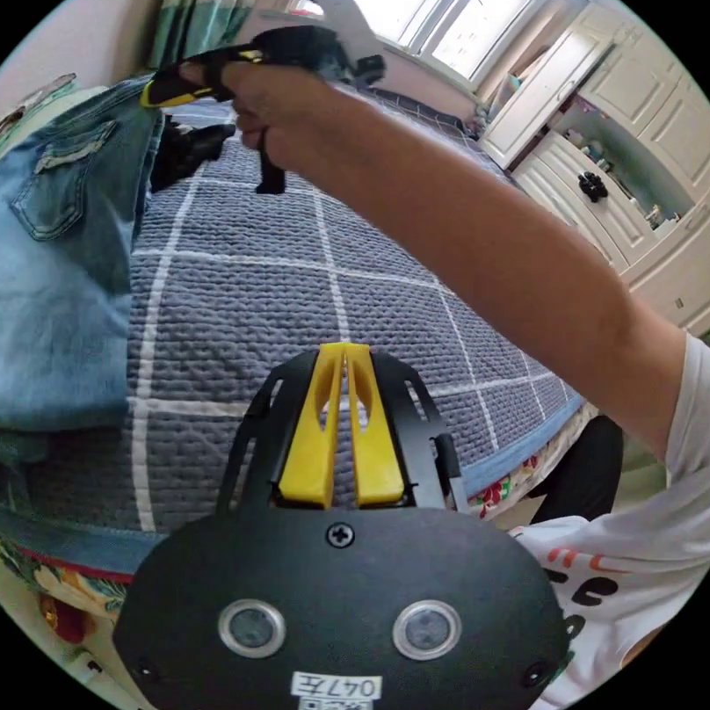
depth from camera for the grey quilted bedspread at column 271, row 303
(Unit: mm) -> About 221 mm
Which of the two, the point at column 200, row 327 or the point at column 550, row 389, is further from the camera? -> The point at column 550, row 389
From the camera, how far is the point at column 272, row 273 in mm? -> About 236 mm
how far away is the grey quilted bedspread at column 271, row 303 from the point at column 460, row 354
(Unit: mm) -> About 242 mm
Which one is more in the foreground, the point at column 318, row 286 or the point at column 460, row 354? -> The point at column 318, row 286
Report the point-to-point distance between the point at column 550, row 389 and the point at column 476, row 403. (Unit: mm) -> About 271 mm
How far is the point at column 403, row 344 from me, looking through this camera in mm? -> About 272 mm
